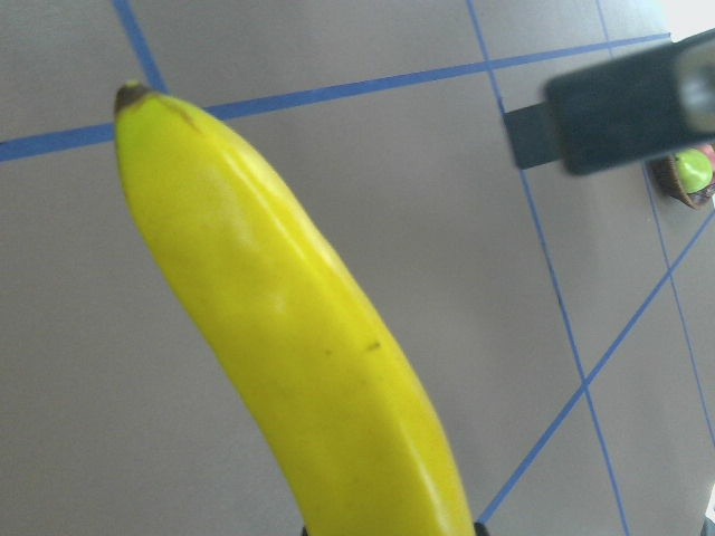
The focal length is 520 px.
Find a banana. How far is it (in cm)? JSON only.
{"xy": [336, 399], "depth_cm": 11.1}
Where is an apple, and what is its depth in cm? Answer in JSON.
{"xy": [694, 166], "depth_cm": 84.3}
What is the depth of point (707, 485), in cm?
86.0
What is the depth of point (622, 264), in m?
0.716
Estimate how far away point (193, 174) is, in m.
0.111
